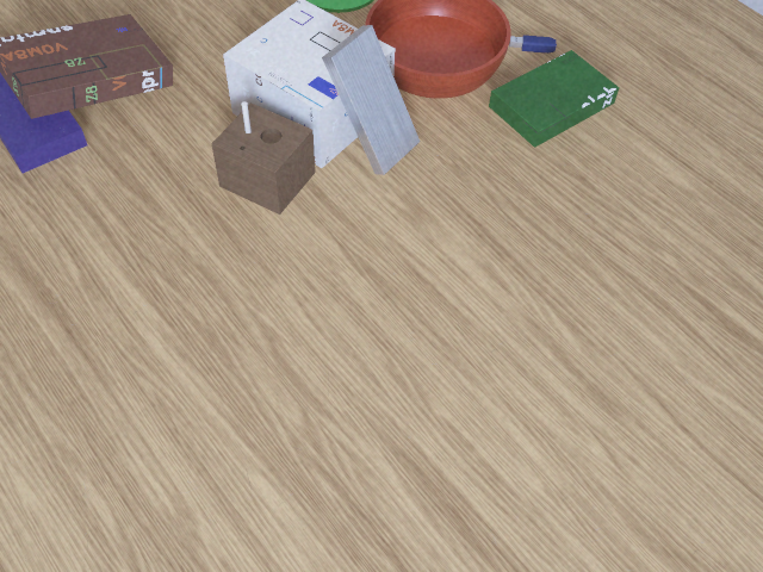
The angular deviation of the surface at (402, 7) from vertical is 17 degrees.
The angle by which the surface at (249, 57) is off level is 0 degrees.
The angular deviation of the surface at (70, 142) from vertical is 0 degrees.
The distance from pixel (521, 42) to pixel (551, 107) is 103 mm.
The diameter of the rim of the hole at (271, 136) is 17 mm.
